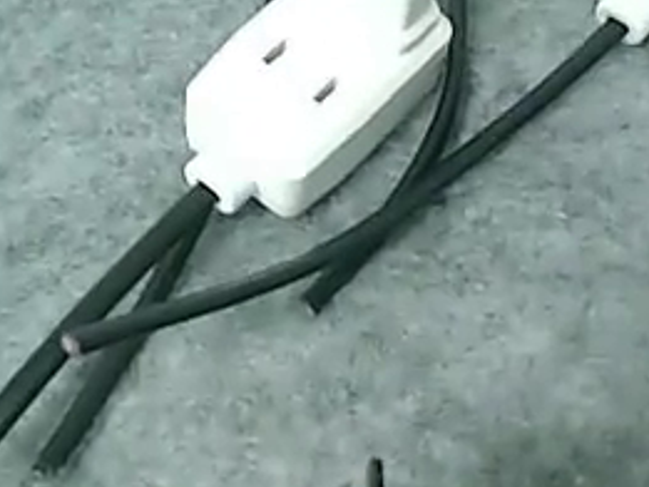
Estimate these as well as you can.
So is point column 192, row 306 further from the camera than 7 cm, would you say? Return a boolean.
True
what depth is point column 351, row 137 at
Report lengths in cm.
18.0 cm.
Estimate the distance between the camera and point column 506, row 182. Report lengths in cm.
17.7 cm.
